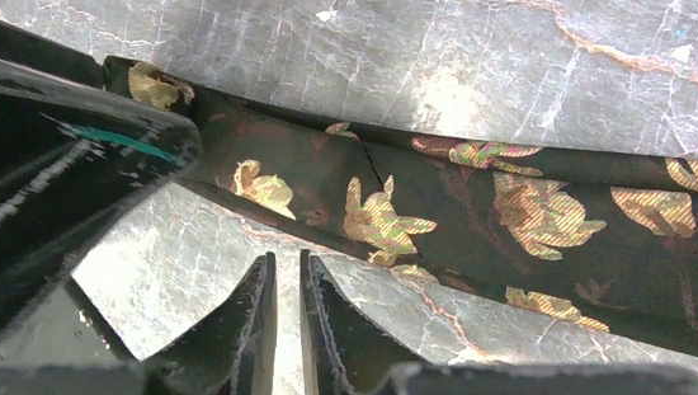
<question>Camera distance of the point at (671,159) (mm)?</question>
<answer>156 millimetres</answer>
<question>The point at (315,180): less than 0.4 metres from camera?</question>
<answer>yep</answer>
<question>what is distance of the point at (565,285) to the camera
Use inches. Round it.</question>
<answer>6 inches</answer>
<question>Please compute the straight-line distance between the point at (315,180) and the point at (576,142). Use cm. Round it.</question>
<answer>8 centimetres</answer>
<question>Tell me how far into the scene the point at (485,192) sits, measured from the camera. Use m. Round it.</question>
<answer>0.16 metres</answer>
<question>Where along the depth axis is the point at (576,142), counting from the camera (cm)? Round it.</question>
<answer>17 centimetres</answer>
